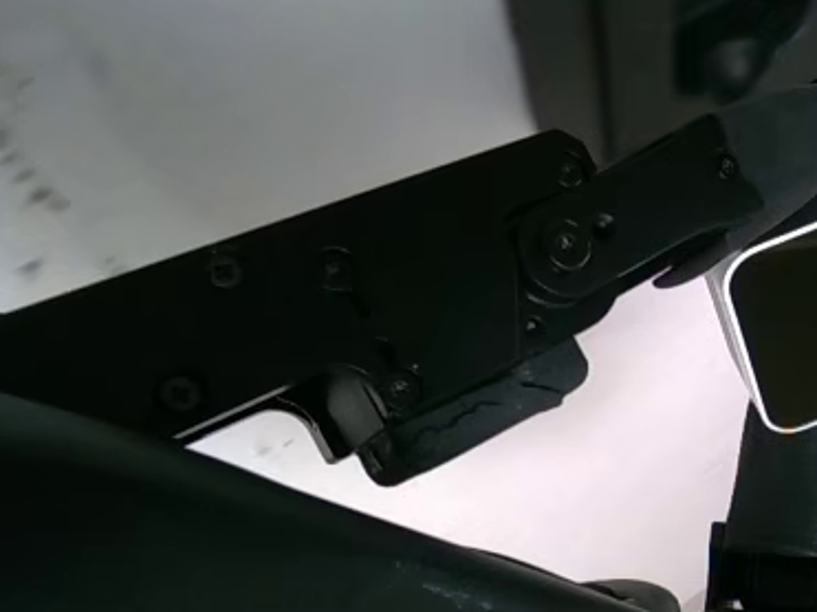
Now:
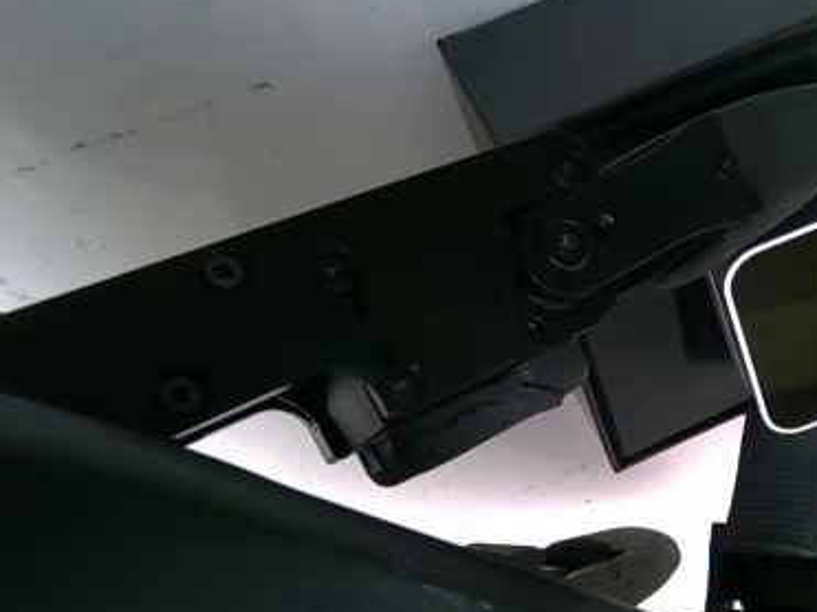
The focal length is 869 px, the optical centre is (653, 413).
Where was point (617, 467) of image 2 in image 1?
hidden
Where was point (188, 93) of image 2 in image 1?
out of view
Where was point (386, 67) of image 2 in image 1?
out of view
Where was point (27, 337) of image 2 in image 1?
on the gripper
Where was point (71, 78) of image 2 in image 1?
out of view
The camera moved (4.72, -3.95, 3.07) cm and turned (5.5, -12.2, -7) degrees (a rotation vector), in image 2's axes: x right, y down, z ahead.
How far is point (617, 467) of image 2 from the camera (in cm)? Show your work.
Match in image 1: hidden, so can't triangulate
Estimated depth: about 18.3 cm
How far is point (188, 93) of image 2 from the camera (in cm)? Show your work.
Match in image 1: out of view, so can't triangulate
Estimated depth: about 13.1 cm
